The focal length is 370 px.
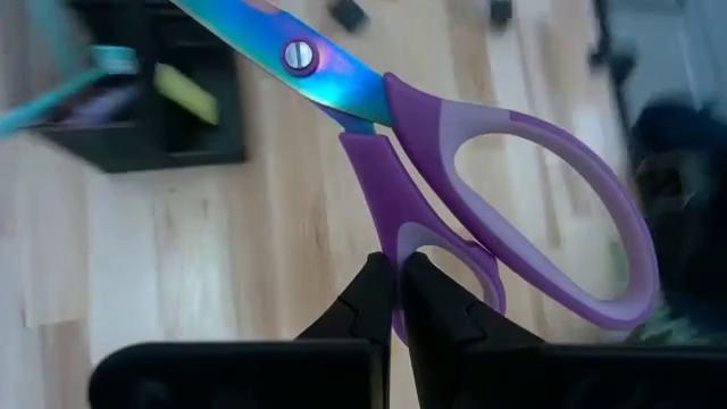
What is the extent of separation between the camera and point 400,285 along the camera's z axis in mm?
92

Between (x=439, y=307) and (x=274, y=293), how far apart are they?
234 millimetres

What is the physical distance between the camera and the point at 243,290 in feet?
0.919

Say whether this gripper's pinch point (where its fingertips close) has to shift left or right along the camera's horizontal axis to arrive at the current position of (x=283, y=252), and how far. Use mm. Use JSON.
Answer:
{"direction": "left", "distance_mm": 75}

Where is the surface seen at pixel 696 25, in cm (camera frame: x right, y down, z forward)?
(39.2, -21.6, 43.2)

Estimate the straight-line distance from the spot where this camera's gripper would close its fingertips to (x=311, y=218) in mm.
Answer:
198

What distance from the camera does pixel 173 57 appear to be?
287 millimetres

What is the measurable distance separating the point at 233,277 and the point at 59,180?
5.64 inches

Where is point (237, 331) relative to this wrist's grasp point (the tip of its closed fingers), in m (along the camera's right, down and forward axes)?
(-0.106, 0.073, 0.165)

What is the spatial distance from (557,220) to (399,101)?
1.022ft

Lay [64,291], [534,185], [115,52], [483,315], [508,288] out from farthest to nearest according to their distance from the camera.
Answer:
[534,185] > [508,288] > [64,291] > [115,52] > [483,315]

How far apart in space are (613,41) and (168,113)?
0.454 meters

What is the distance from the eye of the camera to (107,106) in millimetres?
192

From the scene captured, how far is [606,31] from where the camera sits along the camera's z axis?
40.3 cm

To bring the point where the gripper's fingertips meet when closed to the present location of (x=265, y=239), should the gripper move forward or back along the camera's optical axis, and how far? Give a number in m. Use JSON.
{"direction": "forward", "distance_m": 0.180}

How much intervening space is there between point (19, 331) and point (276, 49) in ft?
0.956

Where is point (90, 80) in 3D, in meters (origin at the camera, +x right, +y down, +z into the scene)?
(-0.158, -0.073, 0.208)

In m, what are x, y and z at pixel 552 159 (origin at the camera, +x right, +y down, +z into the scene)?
(0.184, -0.048, 0.361)

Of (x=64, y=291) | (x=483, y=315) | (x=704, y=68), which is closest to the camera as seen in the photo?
(x=483, y=315)

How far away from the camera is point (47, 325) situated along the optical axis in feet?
0.817

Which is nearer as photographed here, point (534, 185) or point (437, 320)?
point (437, 320)

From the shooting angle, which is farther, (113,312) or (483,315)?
(113,312)

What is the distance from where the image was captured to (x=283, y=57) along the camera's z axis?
0.087 metres

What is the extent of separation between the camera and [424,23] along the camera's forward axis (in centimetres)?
35.4

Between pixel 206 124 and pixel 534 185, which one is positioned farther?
pixel 534 185

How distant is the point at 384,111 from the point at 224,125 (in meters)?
0.234

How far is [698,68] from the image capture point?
41.9 centimetres
